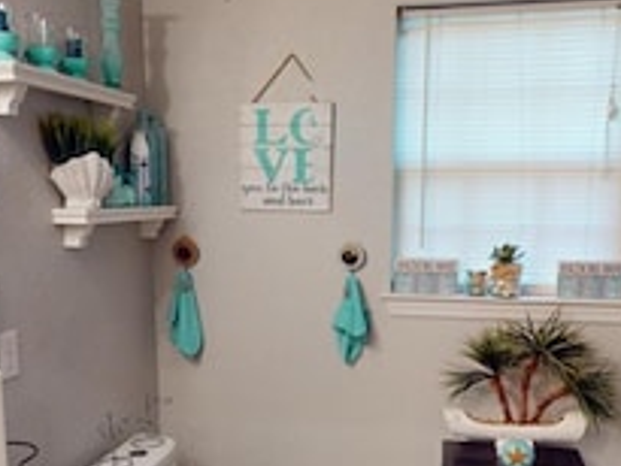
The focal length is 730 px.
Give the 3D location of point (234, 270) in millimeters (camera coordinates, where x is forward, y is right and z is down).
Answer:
(2487, -259, 146)

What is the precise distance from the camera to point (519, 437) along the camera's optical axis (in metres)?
2.13

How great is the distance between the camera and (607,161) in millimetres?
2312

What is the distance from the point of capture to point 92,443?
2.10 m

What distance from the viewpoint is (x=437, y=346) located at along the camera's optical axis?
236cm

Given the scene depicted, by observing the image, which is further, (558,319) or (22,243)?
(558,319)

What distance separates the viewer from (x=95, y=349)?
7.02ft

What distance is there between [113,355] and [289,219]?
2.35 feet

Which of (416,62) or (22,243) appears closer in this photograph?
(22,243)

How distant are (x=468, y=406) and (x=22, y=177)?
1.49 m

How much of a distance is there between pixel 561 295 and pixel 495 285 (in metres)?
0.20

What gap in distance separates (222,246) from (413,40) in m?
0.89

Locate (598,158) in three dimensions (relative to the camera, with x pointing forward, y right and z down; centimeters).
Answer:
(232, 88, -21)

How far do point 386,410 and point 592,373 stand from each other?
0.65 metres

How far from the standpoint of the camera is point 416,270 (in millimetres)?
2374

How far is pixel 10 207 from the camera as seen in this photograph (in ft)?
5.84

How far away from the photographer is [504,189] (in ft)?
7.82

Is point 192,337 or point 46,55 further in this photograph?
point 192,337

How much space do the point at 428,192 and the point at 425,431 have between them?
786mm

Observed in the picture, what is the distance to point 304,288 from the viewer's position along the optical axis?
2436 millimetres

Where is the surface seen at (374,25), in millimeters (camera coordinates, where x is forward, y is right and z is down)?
(2364, 191, -611)
